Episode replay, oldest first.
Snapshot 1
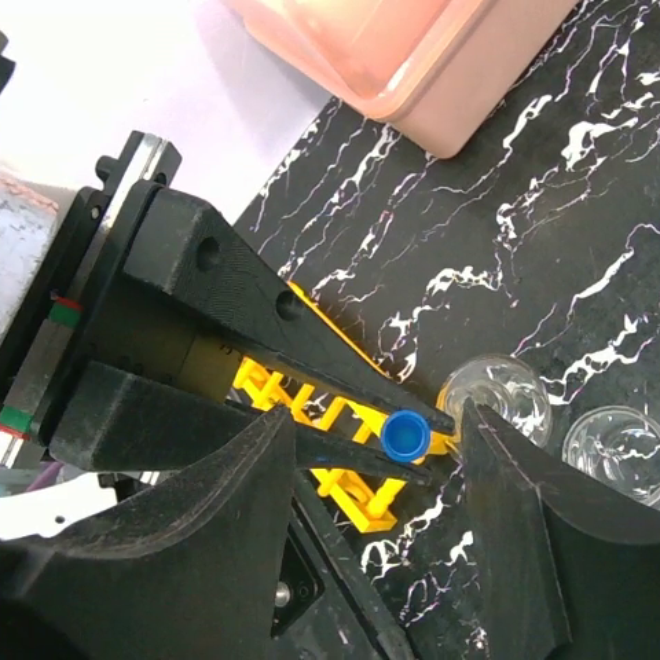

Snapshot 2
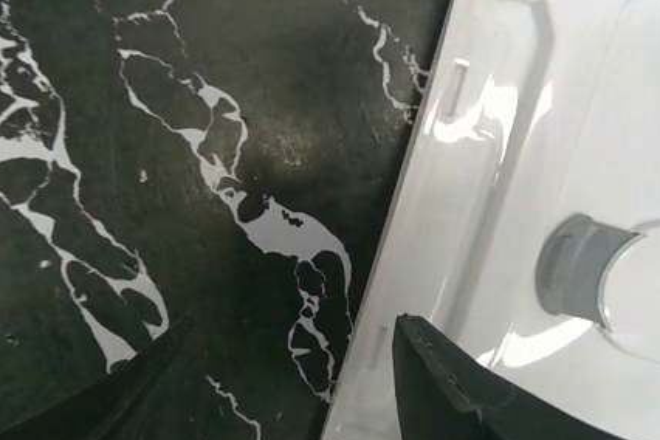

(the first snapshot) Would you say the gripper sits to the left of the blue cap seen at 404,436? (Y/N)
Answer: Y.
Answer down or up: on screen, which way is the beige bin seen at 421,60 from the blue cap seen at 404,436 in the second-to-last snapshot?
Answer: Up.
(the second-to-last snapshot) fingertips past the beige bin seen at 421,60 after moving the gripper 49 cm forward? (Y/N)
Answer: Y.
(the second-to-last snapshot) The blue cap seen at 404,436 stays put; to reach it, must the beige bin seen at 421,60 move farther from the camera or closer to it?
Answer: Closer.
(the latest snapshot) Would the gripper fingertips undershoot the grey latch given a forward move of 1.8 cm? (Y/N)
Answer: Y.
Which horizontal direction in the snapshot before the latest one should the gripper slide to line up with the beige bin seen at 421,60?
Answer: Right.
